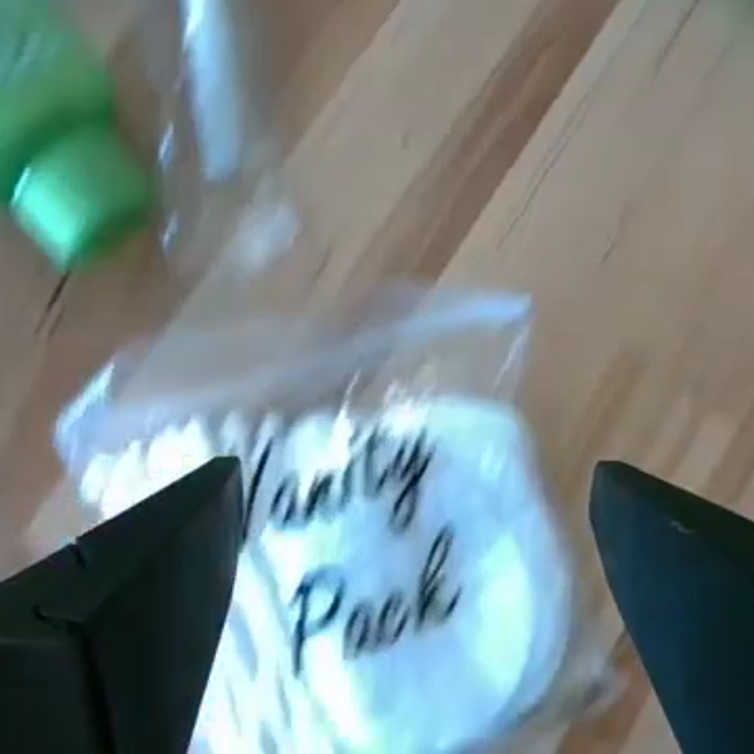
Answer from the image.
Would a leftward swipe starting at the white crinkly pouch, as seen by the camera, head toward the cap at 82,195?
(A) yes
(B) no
A
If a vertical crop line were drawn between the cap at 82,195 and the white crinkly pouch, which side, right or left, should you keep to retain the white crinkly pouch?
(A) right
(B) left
A
